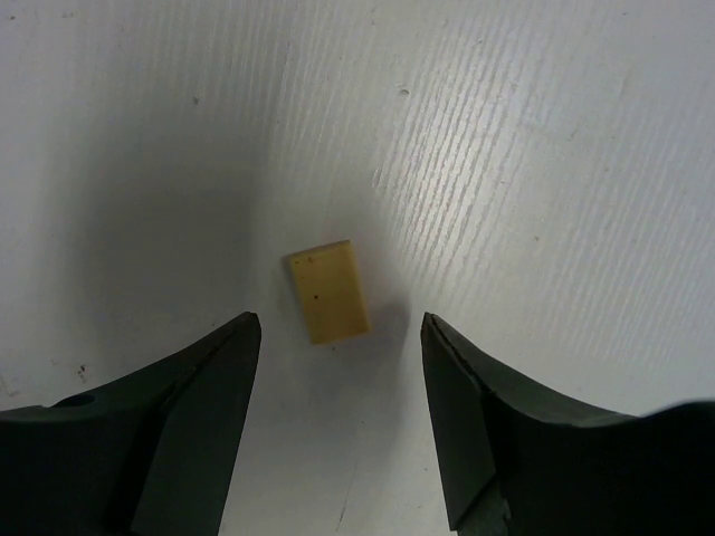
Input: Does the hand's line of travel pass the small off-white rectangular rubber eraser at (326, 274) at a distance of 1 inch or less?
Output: yes
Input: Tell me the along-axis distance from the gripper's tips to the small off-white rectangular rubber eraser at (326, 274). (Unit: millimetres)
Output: That'd be 12 millimetres.
